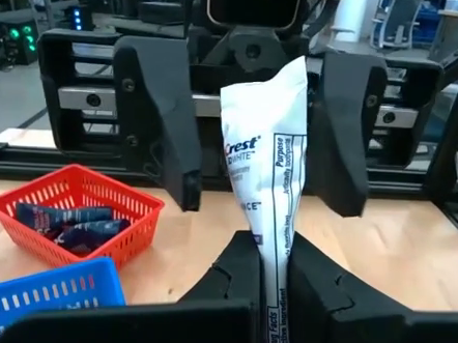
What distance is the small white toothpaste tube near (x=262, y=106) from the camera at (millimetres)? Around 93 mm.
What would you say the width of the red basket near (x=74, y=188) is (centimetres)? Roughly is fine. 16 cm, roughly.
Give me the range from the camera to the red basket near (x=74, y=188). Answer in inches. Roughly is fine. Depth: 17 in.
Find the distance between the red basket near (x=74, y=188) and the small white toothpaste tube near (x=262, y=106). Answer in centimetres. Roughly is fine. I get 39 cm.
